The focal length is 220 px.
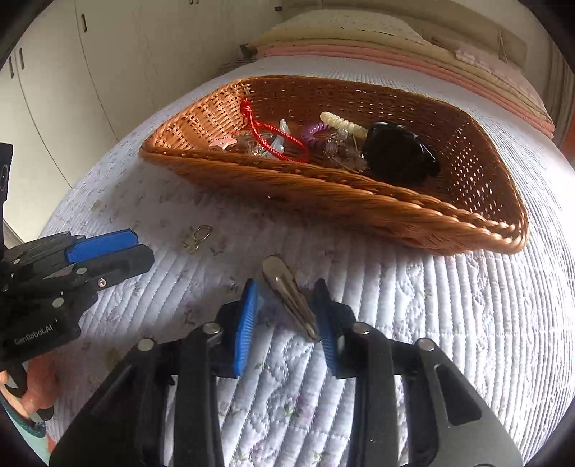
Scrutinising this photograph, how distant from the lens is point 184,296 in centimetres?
12.9

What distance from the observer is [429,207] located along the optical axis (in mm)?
82

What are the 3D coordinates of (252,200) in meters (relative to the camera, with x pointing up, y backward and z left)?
(0.026, -0.173, 0.027)

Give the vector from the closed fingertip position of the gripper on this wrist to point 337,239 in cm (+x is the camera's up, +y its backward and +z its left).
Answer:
(3.2, -1.6, -3.3)

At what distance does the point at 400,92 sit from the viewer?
0.17m

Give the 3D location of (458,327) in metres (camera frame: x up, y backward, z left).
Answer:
(-0.059, -0.098, -0.106)

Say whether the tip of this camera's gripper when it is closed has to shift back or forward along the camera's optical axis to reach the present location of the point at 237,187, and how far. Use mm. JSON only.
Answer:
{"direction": "forward", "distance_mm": 22}

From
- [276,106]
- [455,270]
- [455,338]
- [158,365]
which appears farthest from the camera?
[276,106]

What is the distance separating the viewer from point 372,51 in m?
0.66

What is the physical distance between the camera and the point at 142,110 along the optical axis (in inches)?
34.87

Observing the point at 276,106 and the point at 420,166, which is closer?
the point at 420,166

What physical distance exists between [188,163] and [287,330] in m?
0.11

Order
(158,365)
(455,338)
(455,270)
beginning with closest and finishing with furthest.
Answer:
(158,365)
(455,338)
(455,270)

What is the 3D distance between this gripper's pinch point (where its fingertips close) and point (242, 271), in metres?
0.03

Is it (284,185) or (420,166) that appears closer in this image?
(284,185)

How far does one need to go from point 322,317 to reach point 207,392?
56mm

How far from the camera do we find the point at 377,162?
0.477 ft

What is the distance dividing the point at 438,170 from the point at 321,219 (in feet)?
0.32

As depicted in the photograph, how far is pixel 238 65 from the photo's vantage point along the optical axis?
126.6 cm

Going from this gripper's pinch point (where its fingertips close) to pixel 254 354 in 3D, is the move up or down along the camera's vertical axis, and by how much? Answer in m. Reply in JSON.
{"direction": "down", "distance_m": 0.029}

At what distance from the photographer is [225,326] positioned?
0.08m

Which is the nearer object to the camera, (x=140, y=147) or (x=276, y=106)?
(x=140, y=147)

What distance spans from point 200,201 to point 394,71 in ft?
2.65

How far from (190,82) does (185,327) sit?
1580 mm

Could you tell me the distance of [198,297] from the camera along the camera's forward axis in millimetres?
129

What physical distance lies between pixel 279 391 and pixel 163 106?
1443 mm

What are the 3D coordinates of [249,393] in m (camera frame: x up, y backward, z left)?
(-0.085, -0.093, 0.020)
